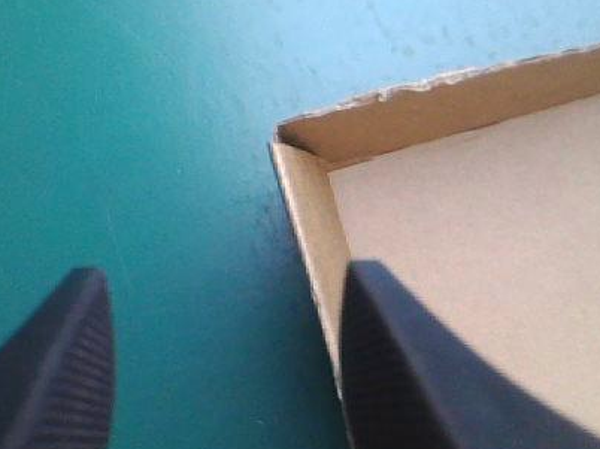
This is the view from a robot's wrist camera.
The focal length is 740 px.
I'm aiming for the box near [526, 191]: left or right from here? Right, no doubt.
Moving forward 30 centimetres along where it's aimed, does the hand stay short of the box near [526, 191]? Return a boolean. false
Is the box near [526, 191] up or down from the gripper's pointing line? Move down.
